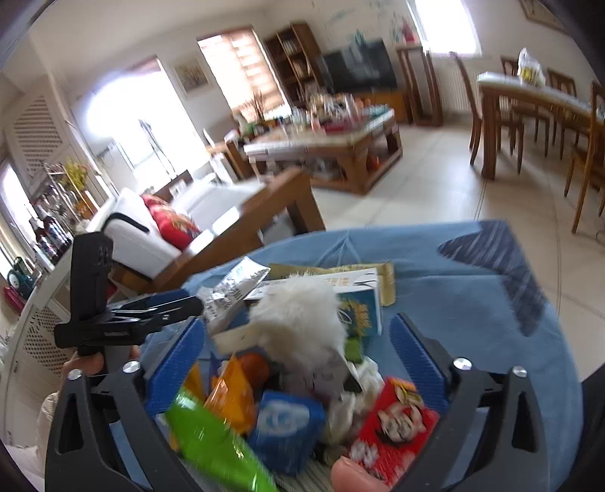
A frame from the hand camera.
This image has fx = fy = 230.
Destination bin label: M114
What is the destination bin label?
The destination bin label is M114.
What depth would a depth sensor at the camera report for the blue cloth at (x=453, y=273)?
19.9cm
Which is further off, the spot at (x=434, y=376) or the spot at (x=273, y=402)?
the spot at (x=273, y=402)
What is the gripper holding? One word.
Nothing
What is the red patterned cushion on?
The white sofa
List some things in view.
Sofa, television, tables, chairs, shelf, colourful packets, white fluffy item
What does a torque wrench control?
How tightly a fastener is turned
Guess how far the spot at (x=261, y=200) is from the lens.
91.8cm
